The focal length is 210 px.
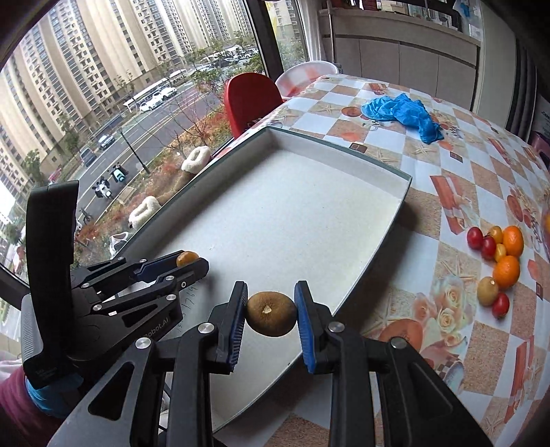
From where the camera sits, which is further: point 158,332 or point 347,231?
point 347,231

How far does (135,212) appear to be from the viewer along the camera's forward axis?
0.73 m

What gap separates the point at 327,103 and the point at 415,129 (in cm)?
18.5

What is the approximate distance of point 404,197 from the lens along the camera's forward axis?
0.16 metres

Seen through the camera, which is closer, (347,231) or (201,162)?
(347,231)

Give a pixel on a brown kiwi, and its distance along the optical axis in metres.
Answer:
[271,314], 0.100 metres

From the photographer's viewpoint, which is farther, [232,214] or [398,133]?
[398,133]

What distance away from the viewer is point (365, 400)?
1.64 inches

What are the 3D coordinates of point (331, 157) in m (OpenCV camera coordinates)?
(0.075, -0.094, 0.240)

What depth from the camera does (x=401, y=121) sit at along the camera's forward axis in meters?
0.27

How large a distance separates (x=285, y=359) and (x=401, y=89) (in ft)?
2.07

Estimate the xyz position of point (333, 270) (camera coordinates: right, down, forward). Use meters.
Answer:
(0.055, 0.031, 0.176)

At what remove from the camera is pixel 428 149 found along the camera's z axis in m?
0.24

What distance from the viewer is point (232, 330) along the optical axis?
3.09 inches

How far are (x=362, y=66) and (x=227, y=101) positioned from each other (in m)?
1.10

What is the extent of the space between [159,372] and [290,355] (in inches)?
4.29

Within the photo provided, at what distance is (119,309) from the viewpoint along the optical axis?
0.351ft

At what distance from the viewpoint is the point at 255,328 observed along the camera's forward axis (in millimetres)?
102
